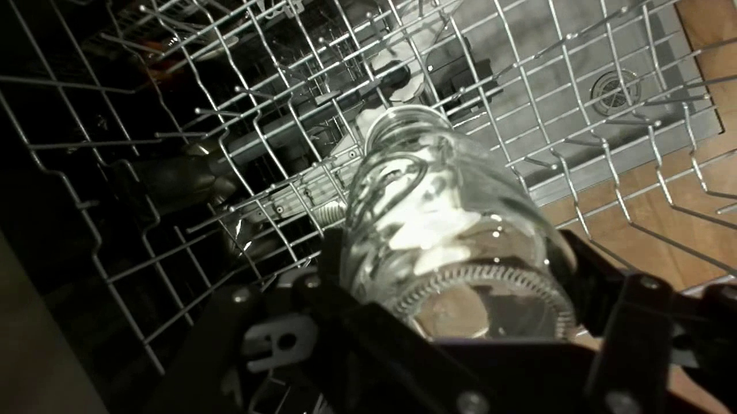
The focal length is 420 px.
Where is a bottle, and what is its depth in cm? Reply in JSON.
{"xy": [454, 248], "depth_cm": 12.3}
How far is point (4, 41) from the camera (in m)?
0.335
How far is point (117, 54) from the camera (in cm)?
44.3
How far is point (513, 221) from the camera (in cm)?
12.9
